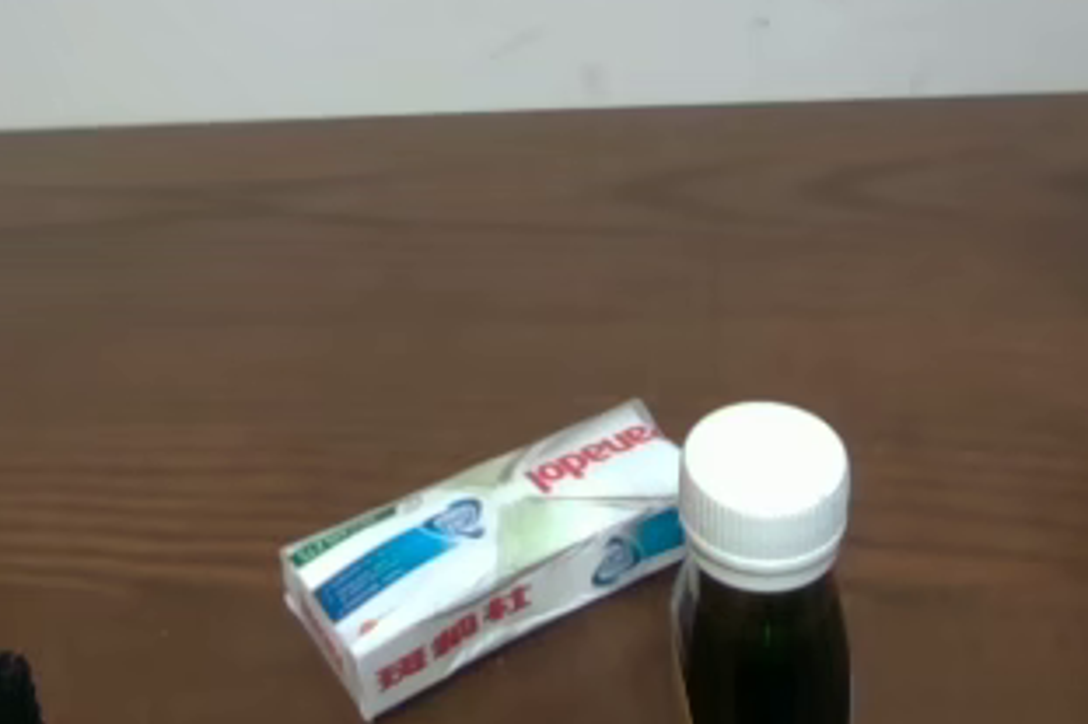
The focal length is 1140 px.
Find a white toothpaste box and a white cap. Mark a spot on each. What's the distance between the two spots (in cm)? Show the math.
White toothpaste box: at (442, 575), depth: about 28.8 cm
White cap: at (767, 459), depth: about 19.7 cm
Difference across the image: about 7.8 cm
Depth difference = 28.8 - 19.7 = 9.1 cm
Distance = sqrt(difference across the image^2 + depth difference^2) = sqrt(7.8^2 + 9.1^2) = 12.0 cm
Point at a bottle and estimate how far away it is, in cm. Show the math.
Location: (760, 641)
Edge pixels: (676, 659), (848, 659)
Apparent span = 848 - 676 = 172 px
Physical span: about 3.1 cm
Distance = focal length * physical span / apparent span = 1140 * 3.1 / 172 = 20.5 cm
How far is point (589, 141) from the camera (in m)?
0.587
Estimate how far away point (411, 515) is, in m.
0.306
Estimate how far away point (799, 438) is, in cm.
20.0
